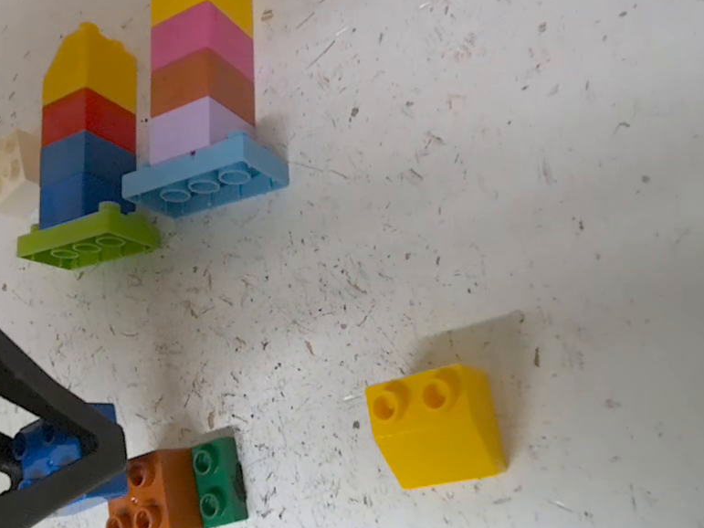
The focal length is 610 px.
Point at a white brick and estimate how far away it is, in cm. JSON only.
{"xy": [7, 170], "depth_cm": 32.8}
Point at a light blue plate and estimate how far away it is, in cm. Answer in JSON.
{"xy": [207, 186], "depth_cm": 25.5}
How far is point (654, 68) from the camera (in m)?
0.189
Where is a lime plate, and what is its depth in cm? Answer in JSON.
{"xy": [89, 248], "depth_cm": 29.3}
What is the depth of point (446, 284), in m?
0.216
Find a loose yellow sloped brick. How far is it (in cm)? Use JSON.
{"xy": [435, 427], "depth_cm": 18.2}
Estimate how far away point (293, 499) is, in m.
0.239
